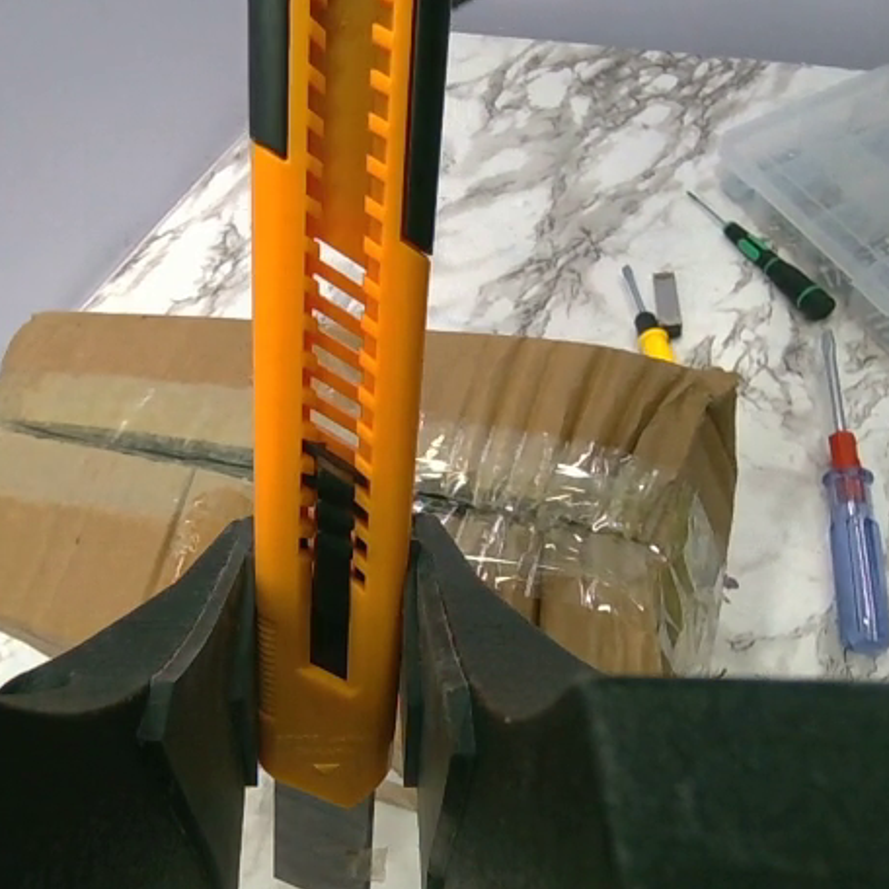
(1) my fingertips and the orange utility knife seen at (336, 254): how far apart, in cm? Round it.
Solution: 6 cm.
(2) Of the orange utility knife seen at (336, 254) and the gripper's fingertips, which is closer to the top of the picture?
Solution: The orange utility knife seen at (336, 254).
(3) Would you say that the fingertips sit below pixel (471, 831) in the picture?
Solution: No.
